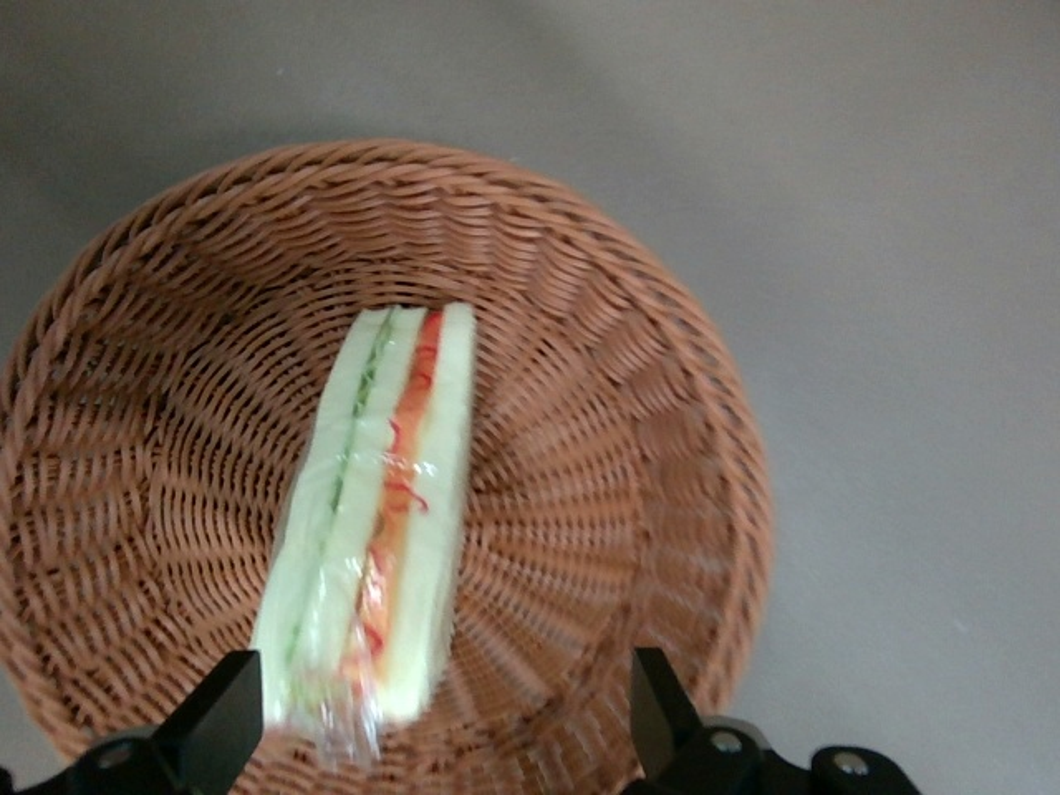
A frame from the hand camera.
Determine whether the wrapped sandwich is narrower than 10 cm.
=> Yes.
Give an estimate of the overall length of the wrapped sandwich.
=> Best guess, 16.0 cm.
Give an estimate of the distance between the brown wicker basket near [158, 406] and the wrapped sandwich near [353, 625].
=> approx 13.4 cm
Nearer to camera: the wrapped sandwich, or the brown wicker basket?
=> The wrapped sandwich, I think.
